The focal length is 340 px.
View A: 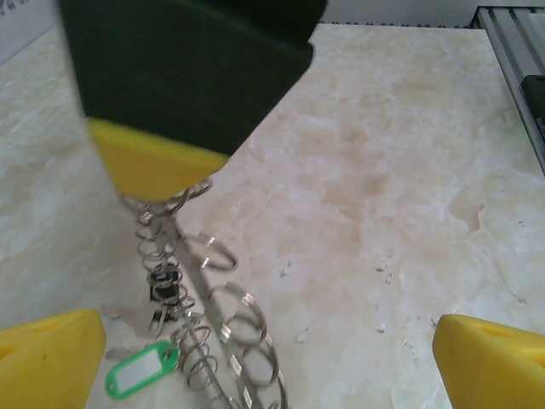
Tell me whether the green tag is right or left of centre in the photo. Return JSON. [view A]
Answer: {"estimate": "left"}
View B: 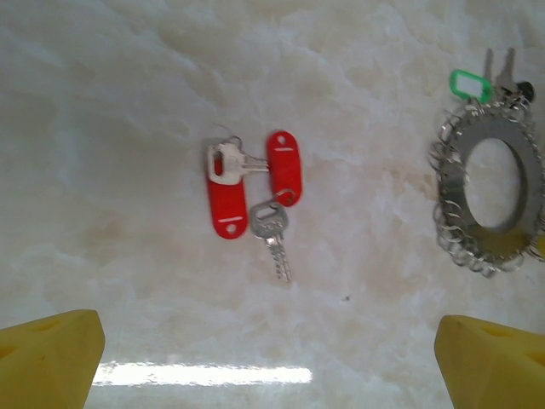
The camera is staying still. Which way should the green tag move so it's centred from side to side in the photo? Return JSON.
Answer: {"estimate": "left"}
